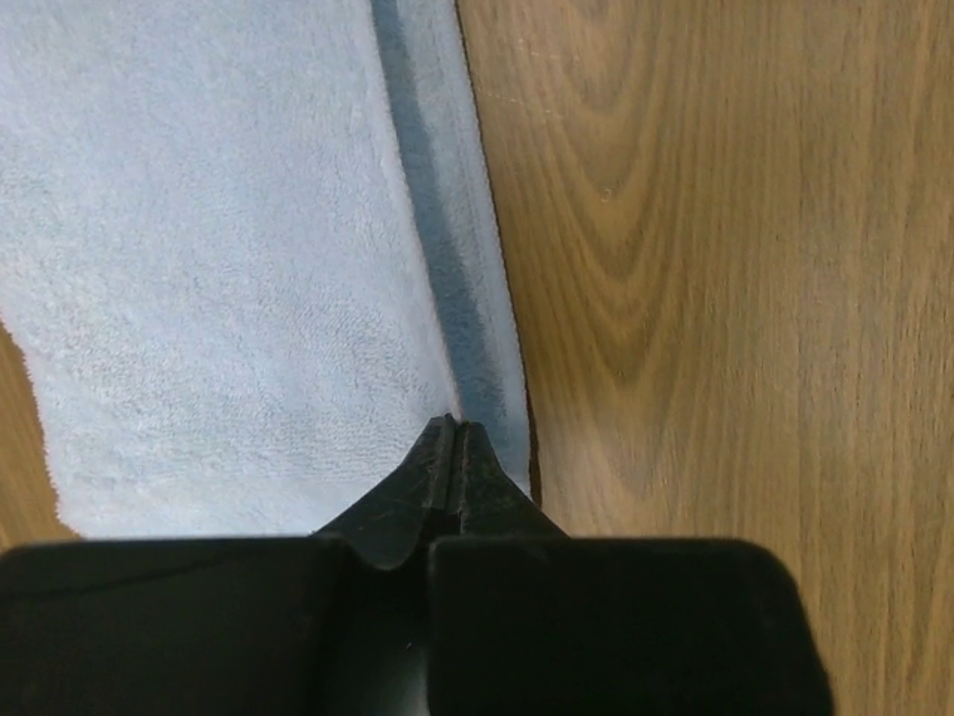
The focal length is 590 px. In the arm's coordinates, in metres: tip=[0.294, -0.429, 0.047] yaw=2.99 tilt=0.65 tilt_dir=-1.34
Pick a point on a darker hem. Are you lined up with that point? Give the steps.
Darker hem: at (447, 284)
Where the gripper would land if lowered vertically: (480, 402)
Offset right in the image ≈ -0.008 m
Offset up in the image ≈ 0.035 m
Image right, in the arm's axes = (cos(yaw), sin(yaw)) = (cos(2.99), sin(2.99)) = (-0.989, 0.151)
Image up, in the arm's axes = (-sin(yaw), cos(yaw)) = (-0.151, -0.989)
Move = offset right * image right + offset up * image up = -0.008 * (-0.989, 0.151) + 0.035 * (-0.151, -0.989) = (0.003, -0.036) m
New position = tip + move = (0.294, -0.429) + (0.003, -0.036) = (0.297, -0.465) m
Distance to move = sqrt(0.003^2 + (-0.036)^2) = 0.036 m
Lined up (within 0.02 m)? 0.036 >= 0.02, so no
